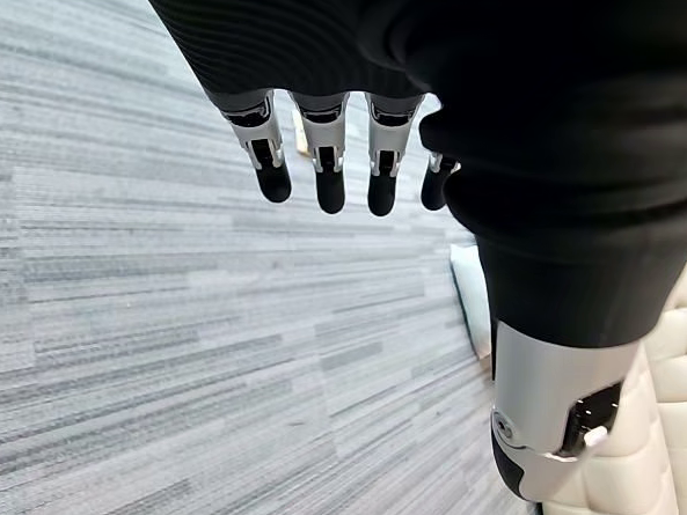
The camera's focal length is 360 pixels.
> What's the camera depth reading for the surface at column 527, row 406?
7.2cm.
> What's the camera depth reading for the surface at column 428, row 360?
104.0cm.
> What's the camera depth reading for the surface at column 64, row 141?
56.2cm.
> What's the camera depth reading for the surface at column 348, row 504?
76.0cm.
